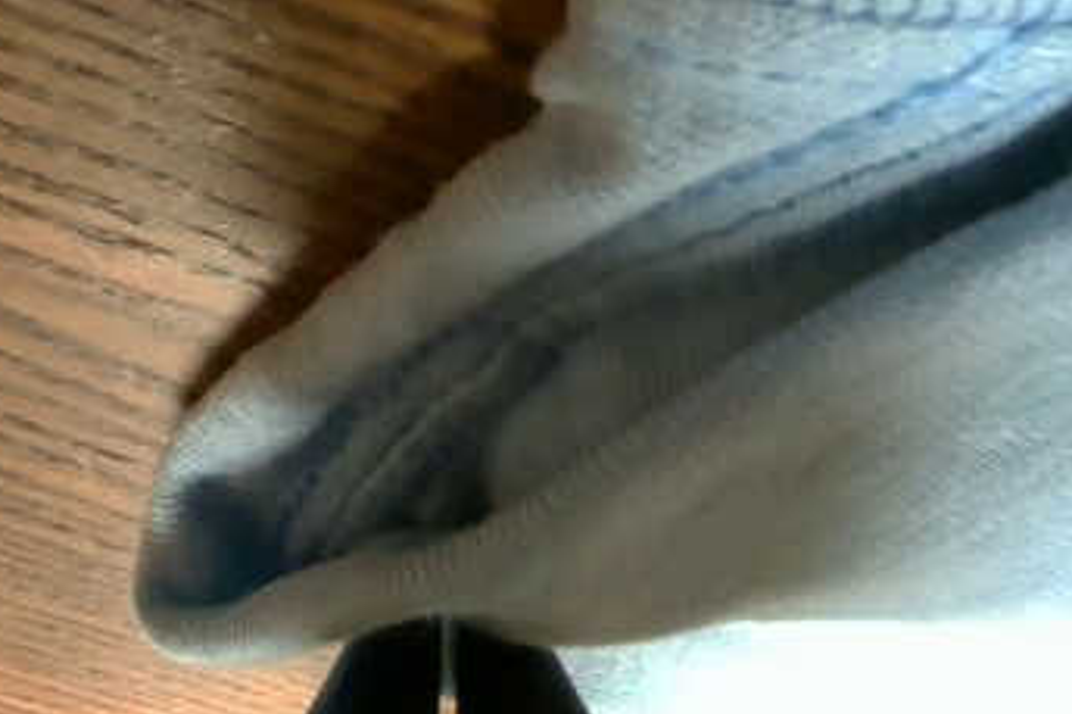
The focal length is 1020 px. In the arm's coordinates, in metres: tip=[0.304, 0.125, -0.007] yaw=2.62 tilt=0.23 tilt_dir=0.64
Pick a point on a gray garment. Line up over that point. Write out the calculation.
Gray garment: pixel (877, 381)
Spot straight below the gripper: (451, 585)
Gap right in the image ~ 0.031 m
Gap up in the image ~ 0.032 m
Image right, in the arm's axes = (cos(yaw), sin(yaw)) = (cos(2.62), sin(2.62)) = (-0.867, 0.498)
Image up, in the arm's axes = (-sin(yaw), cos(yaw)) = (-0.498, -0.867)
Move = gap right * image right + gap up * image up = 0.031 * (-0.867, 0.498) + 0.032 * (-0.498, -0.867) = (-0.043, -0.012) m
Goal = tip + move = (0.304, 0.125) + (-0.043, -0.012) = (0.261, 0.113) m
Length of the move = sqrt((-0.043)**2 + (-0.012)**2) = 0.045 m
Lined up to begin with (within 0.02 m)? 0.045 >= 0.02, so no
